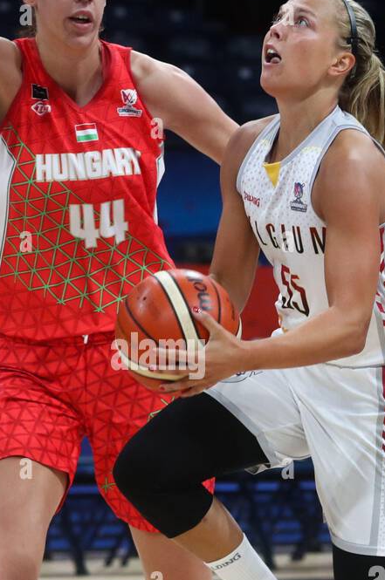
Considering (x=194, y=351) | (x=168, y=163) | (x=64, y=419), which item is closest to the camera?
(x=194, y=351)

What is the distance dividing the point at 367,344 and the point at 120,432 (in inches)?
26.3

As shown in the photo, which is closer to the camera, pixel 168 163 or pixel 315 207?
pixel 315 207

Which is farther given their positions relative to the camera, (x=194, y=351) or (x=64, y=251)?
(x=64, y=251)

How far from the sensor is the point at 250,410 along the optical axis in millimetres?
3766

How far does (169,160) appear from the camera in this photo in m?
12.3

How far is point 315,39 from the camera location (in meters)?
3.77

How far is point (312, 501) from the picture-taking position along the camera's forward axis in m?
11.7

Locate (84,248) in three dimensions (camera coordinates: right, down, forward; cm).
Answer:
(-25, -10, 407)

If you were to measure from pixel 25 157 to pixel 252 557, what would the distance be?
1.07 meters

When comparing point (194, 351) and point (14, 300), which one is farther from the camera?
point (14, 300)

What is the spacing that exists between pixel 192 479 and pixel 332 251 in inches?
22.8

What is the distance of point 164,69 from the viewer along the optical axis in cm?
429

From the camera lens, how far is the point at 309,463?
11.0 m

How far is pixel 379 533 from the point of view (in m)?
3.61

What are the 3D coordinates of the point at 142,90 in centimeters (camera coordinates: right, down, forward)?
(-12, -49, 427)

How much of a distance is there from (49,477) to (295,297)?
0.68 meters

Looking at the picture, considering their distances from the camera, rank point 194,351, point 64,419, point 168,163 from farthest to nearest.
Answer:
1. point 168,163
2. point 64,419
3. point 194,351

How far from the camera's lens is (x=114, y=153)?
4.11 m

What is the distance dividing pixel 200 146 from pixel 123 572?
23.3ft

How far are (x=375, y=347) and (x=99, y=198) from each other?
2.55 ft

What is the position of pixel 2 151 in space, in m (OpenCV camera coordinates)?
(-0.45, -0.32, 4.07)

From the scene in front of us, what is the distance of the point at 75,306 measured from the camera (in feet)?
13.2
